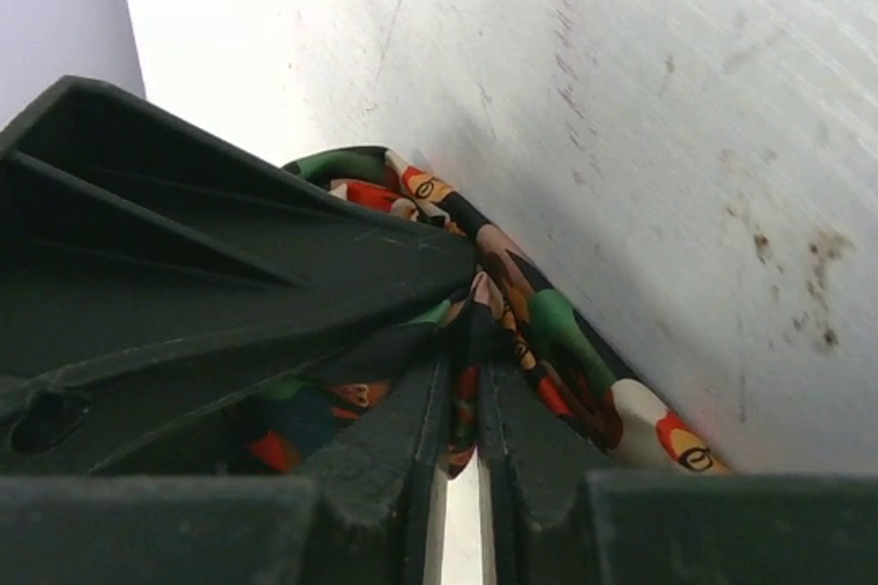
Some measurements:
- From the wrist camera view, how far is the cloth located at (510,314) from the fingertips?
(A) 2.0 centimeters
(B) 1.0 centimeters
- (A) 2.0 centimeters
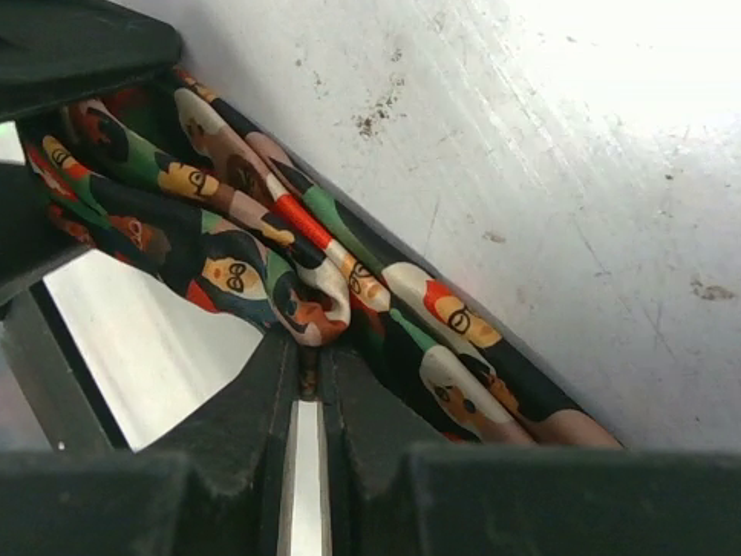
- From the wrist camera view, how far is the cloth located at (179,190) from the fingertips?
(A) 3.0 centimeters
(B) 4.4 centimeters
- (B) 4.4 centimeters
